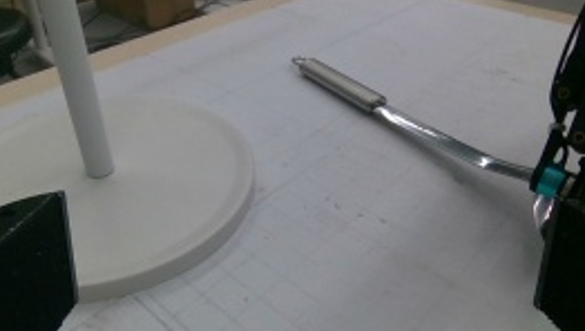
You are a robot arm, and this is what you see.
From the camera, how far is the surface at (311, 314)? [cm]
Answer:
24.9 cm
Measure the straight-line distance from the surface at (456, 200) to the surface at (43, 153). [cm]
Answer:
29.0 cm
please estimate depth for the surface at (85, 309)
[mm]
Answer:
243 mm
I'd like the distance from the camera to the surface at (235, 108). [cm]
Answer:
42.1 cm
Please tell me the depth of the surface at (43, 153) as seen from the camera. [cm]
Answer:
33.7 cm
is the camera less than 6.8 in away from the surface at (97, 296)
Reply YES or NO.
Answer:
NO
